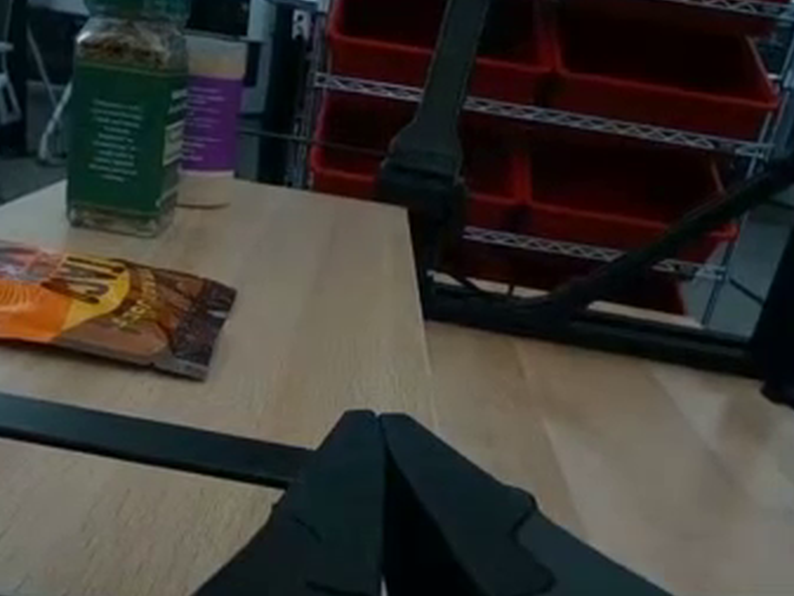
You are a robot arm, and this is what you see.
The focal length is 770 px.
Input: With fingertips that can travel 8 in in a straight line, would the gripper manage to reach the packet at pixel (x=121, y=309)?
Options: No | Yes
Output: Yes
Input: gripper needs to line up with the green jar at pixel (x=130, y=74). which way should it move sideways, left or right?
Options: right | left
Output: left
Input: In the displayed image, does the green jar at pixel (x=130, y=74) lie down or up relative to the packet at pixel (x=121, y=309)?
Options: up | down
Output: up
